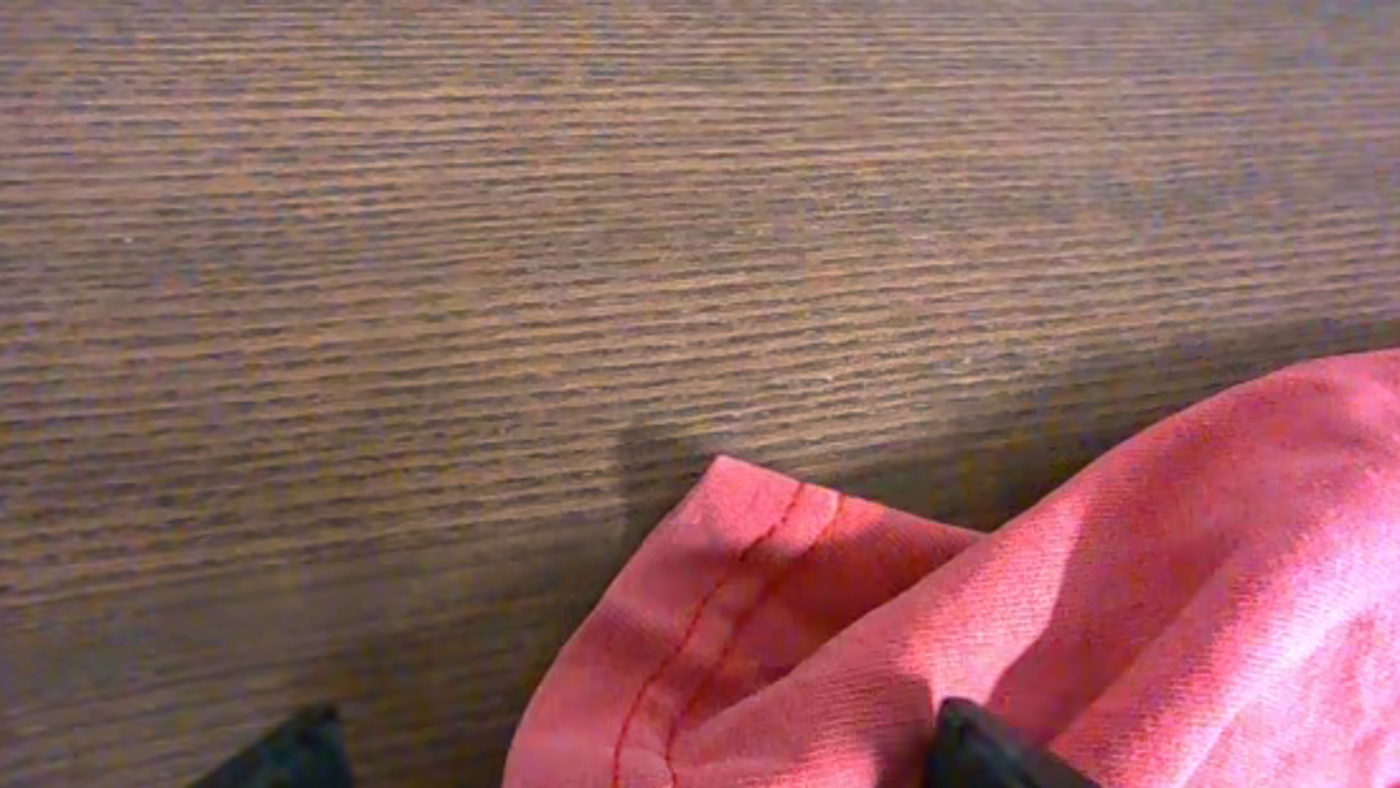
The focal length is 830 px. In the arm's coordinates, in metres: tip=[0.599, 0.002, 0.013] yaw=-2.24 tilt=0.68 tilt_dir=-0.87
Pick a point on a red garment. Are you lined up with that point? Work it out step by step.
Red garment: at (1198, 621)
Going straight down, the gripper lands at: (636, 745)
Offset right in the image: about 0.068 m
Offset up in the image: about 0.014 m
Image right, in the arm's axes = (cos(yaw), sin(yaw)) = (cos(-2.24), sin(-2.24)) = (-0.620, -0.784)
Image up, in the arm's axes = (-sin(yaw), cos(yaw)) = (0.784, -0.620)
Move = offset right * image right + offset up * image up = 0.068 * (-0.620, -0.784) + 0.014 * (0.784, -0.620) = (-0.031, -0.062) m
Target = tip + move = (0.599, 0.002) + (-0.031, -0.062) = (0.568, -0.060) m
Length of the move = sqrt((-0.031)^2 + (-0.062)^2) = 0.069 m
Lined up (within 0.02 m)? 0.069 >= 0.02, so no
